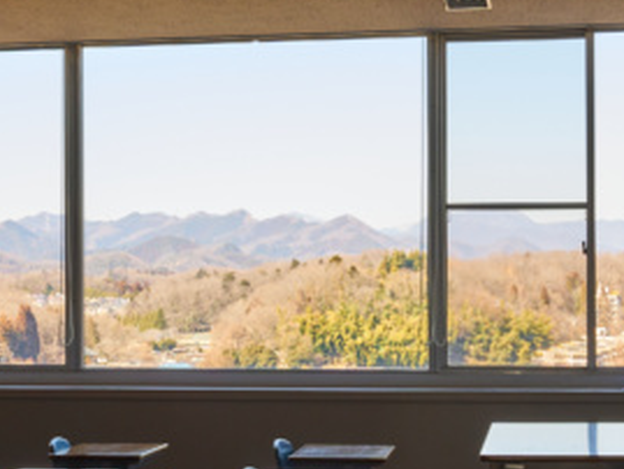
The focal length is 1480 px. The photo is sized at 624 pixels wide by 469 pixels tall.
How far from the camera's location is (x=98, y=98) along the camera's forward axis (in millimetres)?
10744

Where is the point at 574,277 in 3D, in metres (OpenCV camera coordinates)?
(1.77, 0.29, 10.09)

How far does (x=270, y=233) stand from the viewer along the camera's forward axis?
10608mm

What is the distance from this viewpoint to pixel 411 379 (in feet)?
33.5

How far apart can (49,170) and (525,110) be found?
3.43 m

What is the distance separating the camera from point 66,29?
10.0m

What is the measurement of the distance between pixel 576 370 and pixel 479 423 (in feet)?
2.58

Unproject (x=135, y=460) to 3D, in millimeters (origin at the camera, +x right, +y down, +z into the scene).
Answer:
(-980, 1257, 8130)

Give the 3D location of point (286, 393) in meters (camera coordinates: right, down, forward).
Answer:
(-0.18, 1.08, 10.03)

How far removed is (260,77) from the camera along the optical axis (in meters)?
10.7

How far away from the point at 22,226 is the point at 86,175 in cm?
61

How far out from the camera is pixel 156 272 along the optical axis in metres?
10.7

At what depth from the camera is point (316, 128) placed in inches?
415

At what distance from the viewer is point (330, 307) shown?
410 inches

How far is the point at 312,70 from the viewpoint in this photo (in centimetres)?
1057

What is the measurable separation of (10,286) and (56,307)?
384 millimetres

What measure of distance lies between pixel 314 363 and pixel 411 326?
0.74 metres

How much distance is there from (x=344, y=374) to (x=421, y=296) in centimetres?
77
